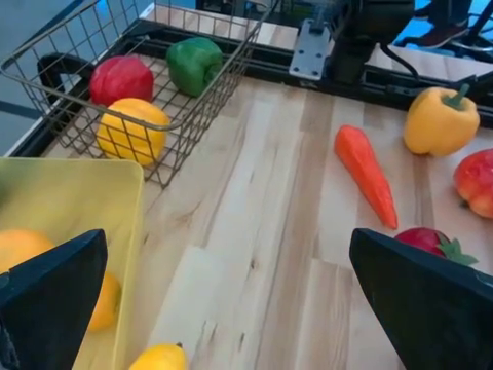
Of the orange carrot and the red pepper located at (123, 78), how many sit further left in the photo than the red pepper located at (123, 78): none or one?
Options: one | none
none
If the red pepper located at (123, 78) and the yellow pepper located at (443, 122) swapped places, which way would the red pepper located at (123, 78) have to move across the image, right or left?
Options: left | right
right
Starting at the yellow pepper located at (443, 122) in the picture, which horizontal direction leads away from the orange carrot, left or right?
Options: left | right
right
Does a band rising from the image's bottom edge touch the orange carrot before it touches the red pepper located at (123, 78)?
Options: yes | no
yes
